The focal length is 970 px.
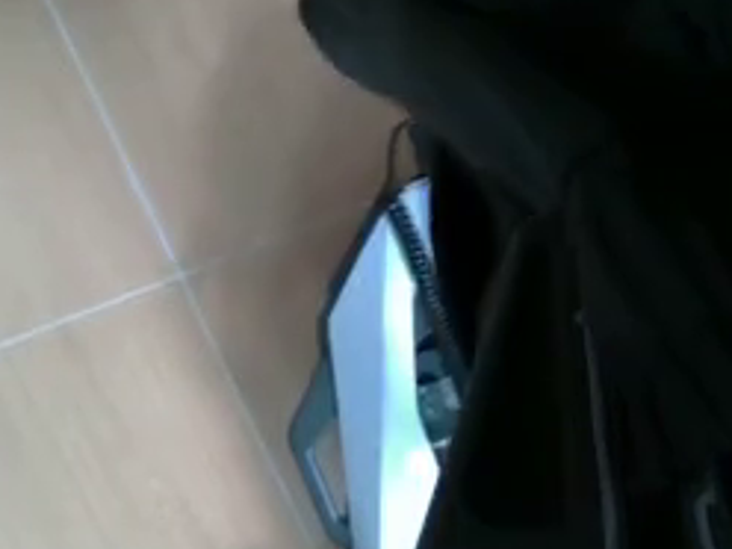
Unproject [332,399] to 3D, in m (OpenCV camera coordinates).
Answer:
(-0.031, 0.130, 1.023)

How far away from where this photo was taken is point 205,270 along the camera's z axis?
1.252 m

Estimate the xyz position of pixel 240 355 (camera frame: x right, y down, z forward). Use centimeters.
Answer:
(-15.3, 10.3, 127.4)

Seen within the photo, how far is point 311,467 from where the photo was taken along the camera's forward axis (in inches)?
41.83

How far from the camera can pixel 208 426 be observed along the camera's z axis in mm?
1294

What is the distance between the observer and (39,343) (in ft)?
4.187

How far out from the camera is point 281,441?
51.07 inches

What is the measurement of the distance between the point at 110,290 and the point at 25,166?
6.90 inches

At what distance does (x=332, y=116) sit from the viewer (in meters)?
1.207

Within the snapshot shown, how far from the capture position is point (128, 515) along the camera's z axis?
4.336 feet

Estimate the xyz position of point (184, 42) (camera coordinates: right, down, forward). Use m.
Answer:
(-0.207, -0.274, 1.194)

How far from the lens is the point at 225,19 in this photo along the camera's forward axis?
3.893ft

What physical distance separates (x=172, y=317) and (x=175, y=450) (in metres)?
0.176

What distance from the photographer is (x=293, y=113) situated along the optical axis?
1208 millimetres

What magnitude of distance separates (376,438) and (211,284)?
0.355 meters
